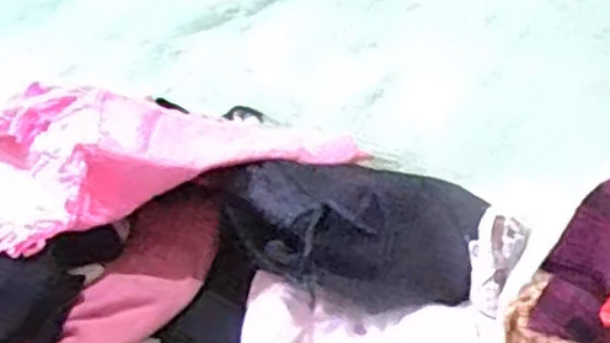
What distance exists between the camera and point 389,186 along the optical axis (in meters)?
0.757

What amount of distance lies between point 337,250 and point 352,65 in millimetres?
524

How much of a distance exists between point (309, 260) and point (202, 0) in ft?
2.611

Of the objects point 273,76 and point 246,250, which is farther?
point 273,76

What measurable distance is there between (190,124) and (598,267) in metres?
0.450

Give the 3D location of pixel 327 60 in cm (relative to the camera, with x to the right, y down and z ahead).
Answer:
(3.8, -16.5, 123.2)

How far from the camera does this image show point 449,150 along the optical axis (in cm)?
100.2

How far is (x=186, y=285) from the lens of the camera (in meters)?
0.797

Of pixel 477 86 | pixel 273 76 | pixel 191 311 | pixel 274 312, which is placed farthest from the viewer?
pixel 273 76

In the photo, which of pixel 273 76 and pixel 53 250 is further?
pixel 273 76

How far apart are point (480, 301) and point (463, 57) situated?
0.598m

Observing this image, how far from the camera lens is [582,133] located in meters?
0.990

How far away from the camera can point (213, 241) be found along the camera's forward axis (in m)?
0.837

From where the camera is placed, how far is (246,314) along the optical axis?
2.462 feet

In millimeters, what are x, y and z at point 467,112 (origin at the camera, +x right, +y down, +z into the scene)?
(217, -80, 1062)

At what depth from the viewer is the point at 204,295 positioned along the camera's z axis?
2.691 ft

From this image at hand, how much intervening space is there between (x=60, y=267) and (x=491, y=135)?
20.90 inches

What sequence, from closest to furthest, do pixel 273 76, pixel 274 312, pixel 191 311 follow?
pixel 274 312 < pixel 191 311 < pixel 273 76

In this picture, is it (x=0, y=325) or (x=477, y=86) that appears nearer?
(x=0, y=325)

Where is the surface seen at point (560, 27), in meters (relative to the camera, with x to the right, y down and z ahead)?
(0.383, -0.219, 1.177)

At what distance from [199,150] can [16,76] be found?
437 millimetres

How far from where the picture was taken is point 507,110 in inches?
41.41

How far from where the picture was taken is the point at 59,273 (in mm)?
777
